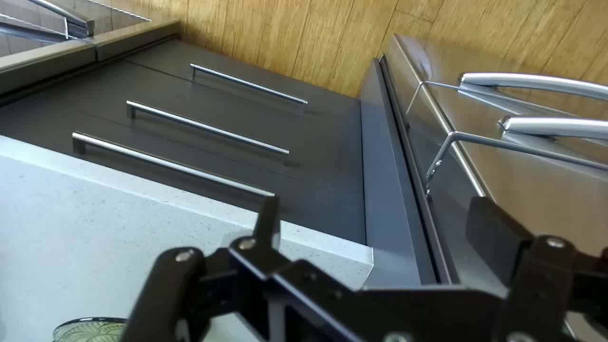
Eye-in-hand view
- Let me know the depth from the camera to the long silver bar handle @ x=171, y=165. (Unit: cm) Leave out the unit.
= 56.1
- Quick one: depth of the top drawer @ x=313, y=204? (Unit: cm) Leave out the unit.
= 62.6
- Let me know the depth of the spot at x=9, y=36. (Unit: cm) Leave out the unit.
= 79.7
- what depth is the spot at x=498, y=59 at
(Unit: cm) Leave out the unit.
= 116.7
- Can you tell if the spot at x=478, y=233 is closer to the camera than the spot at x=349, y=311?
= no
